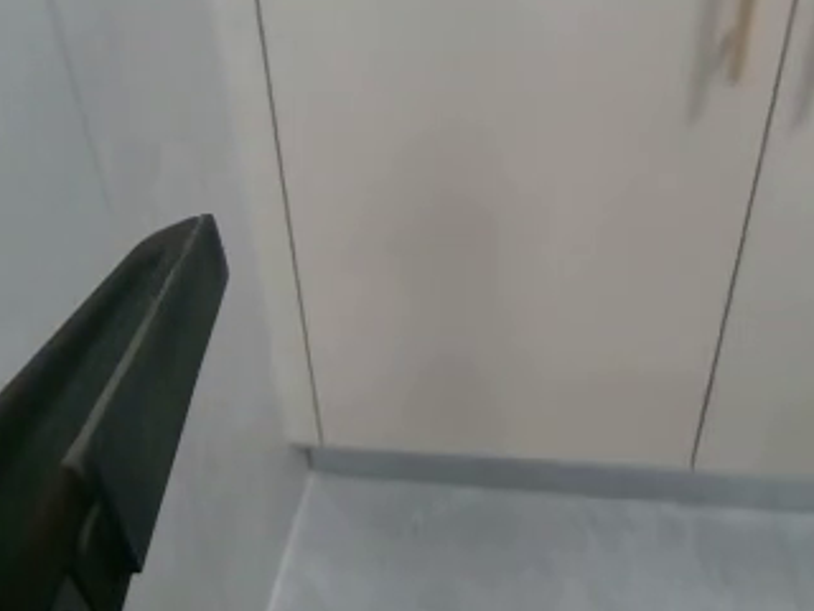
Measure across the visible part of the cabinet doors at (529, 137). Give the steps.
Real size ≈ 38.2 cm
Opposite edges: (278, 137), (759, 137)
Size in the image = 759 - 278 = 481 px
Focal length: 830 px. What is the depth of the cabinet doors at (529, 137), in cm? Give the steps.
Depth = focal length × real size / size in the image = 830 × 38.2 / 481 = 65.9 cm
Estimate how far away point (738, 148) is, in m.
0.65
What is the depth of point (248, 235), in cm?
72.0
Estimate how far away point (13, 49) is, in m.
0.40
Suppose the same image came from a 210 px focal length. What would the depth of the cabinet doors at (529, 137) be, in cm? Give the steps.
Depth = focal length × real size / size in the image = 210 × 38.2 / 481 = 16.7 cm
